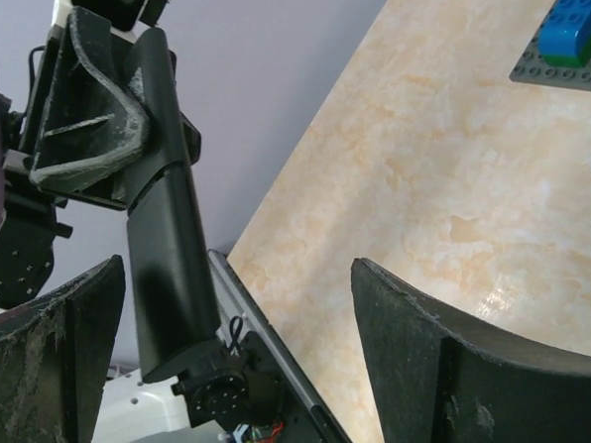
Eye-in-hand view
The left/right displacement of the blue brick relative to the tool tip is 290 mm right.
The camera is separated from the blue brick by 363 mm.
